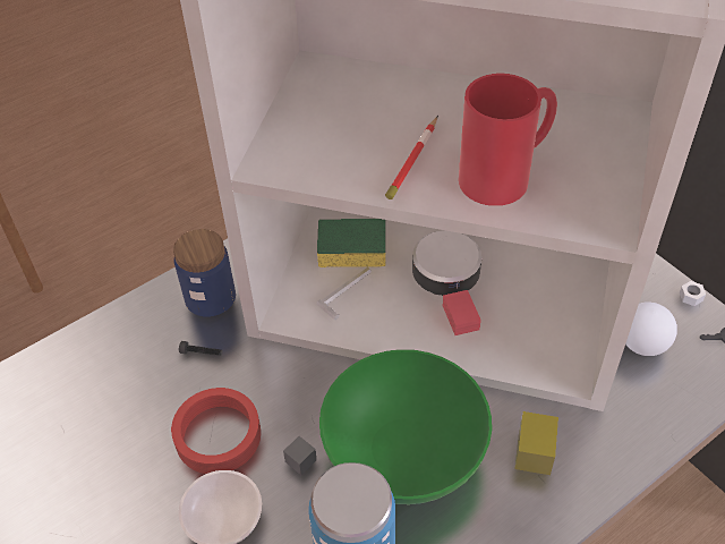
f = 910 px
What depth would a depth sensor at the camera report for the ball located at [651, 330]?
1030 mm

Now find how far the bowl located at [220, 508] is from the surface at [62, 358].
288 mm

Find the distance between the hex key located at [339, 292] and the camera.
1119 mm

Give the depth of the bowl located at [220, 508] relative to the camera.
957 mm

